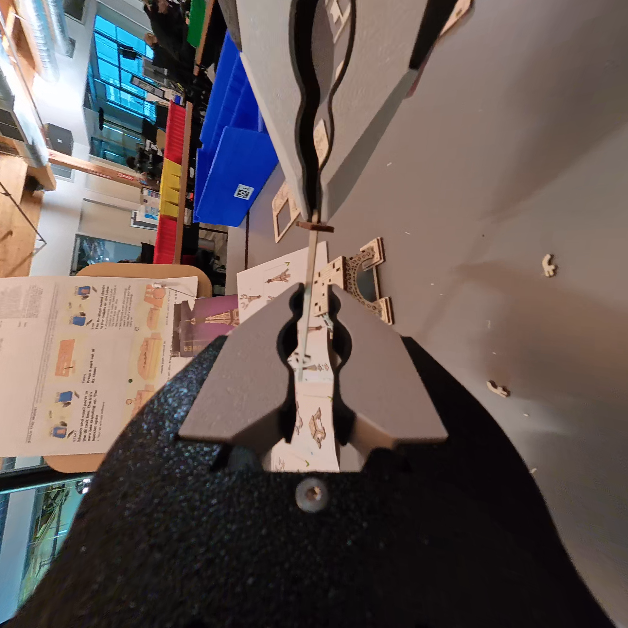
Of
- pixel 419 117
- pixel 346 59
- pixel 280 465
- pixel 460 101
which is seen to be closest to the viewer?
pixel 346 59

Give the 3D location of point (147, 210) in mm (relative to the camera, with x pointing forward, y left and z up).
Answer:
(1984, 1253, 782)

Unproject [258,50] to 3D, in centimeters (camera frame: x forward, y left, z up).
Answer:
(8.8, 1.9, 8.8)

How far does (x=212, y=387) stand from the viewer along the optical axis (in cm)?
7.6

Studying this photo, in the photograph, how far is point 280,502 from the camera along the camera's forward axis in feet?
0.16

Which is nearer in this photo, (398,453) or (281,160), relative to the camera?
(398,453)

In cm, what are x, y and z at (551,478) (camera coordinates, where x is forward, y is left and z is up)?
(13.3, -12.0, -8.3)

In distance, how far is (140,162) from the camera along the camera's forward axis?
2134mm

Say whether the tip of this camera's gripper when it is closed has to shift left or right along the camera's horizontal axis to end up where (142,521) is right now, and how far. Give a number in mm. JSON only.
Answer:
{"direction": "left", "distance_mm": 30}

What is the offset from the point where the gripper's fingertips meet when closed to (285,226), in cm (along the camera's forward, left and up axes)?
(27.4, 4.7, 12.8)

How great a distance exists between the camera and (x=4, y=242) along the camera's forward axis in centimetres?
487.9

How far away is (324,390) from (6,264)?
7543 millimetres

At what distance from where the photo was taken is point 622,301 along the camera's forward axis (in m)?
0.12

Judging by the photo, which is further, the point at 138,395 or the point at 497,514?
the point at 138,395

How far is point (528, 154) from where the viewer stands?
0.15 m

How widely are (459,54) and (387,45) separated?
7.34 inches

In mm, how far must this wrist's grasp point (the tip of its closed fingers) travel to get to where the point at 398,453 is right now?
104

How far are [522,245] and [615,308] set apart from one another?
52 millimetres

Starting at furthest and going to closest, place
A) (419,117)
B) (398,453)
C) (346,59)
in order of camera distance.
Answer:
(419,117) > (346,59) > (398,453)

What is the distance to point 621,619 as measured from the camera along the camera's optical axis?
111 mm

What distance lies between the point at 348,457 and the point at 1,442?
0.53 metres

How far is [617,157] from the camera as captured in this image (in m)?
0.12

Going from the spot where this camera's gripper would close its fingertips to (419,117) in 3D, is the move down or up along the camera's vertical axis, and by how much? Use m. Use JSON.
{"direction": "up", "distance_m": 0.151}

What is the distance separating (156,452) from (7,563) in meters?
7.82

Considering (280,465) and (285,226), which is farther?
(285,226)

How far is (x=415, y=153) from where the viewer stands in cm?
22.2

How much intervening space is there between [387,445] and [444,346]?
14.4 centimetres
